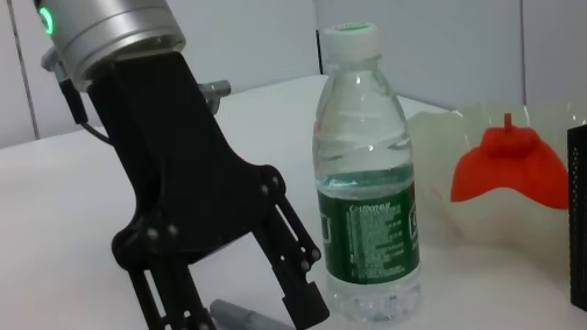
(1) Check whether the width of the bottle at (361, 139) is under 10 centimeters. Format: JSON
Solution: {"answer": true}
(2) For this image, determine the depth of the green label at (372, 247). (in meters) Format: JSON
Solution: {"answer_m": 0.419}
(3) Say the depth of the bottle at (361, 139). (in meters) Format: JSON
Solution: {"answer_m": 0.410}
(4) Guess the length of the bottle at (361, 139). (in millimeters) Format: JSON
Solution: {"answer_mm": 183}
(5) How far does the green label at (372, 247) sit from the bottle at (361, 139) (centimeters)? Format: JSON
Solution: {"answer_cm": 6.6}
